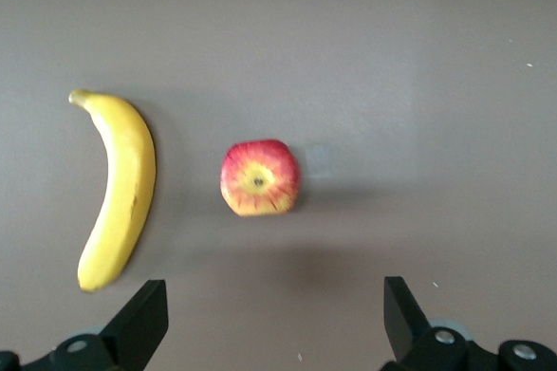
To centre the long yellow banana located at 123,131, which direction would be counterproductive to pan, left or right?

right

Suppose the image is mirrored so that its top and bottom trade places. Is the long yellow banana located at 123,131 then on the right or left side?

left

